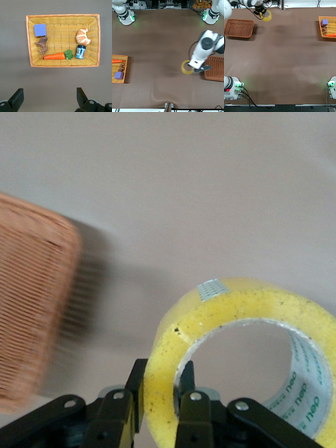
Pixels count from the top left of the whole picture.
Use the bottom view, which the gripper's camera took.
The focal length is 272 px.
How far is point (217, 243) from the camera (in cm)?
36.6
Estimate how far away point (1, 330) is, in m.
0.370
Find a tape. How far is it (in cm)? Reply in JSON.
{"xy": [248, 303], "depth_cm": 12.8}
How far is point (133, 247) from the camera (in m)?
0.366
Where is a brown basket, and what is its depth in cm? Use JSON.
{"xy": [3, 288], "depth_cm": 36.7}
